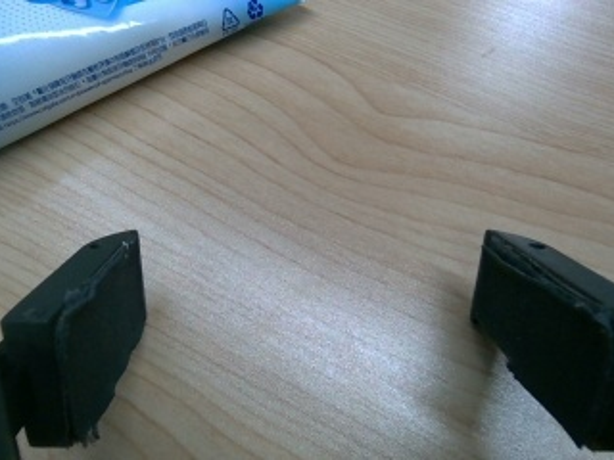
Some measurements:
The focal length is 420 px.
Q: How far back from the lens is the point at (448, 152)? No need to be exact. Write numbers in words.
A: One hundred thirty-one millimetres.
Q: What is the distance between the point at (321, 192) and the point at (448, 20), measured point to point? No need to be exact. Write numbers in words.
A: Ninety-three millimetres.
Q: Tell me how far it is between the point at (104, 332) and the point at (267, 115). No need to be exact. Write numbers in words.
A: Eighty-seven millimetres.
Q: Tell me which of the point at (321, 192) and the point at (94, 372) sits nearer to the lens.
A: The point at (94, 372).
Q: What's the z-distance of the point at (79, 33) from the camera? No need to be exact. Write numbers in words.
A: One hundred thirteen millimetres.
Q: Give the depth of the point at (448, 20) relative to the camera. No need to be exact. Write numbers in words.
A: One hundred sixty-one millimetres.
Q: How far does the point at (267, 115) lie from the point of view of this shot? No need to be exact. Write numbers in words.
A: One hundred thirty-three millimetres.
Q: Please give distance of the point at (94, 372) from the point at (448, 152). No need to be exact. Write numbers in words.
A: One hundred twelve millimetres.
